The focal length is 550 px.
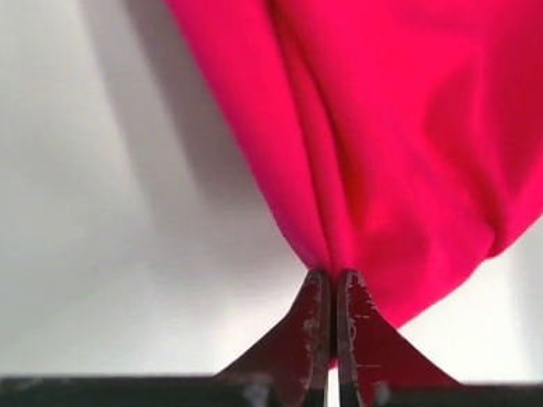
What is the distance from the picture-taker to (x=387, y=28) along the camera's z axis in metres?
0.183

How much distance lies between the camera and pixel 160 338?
0.550 ft

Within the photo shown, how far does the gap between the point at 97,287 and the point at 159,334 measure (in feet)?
0.081

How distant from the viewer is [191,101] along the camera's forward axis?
0.547 feet

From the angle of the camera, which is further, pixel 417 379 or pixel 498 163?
pixel 498 163

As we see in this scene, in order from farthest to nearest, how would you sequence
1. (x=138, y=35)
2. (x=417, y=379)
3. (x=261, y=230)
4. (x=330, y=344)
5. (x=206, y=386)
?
(x=261, y=230) → (x=138, y=35) → (x=330, y=344) → (x=417, y=379) → (x=206, y=386)

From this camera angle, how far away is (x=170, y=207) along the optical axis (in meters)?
0.165

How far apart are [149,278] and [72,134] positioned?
46 mm

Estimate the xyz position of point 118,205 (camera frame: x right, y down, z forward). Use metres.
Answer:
(-0.042, 0.000, 0.157)

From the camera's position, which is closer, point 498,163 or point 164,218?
point 164,218

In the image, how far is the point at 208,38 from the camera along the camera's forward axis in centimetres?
14.9

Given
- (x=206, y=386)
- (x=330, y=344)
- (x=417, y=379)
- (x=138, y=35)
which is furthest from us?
(x=138, y=35)

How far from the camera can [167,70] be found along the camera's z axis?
161mm

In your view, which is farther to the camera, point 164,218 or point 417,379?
point 164,218

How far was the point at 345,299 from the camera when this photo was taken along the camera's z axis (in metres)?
0.113

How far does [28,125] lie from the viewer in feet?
0.467

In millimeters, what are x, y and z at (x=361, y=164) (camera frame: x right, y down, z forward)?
(27, -12, 159)

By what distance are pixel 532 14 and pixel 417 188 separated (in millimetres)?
100

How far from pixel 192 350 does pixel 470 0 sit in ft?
0.538

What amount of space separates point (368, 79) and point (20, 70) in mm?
94

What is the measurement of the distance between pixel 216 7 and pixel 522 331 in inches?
10.04

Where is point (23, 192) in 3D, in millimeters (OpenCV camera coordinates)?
(-61, -3, 142)

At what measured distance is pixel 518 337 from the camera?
11.71 inches
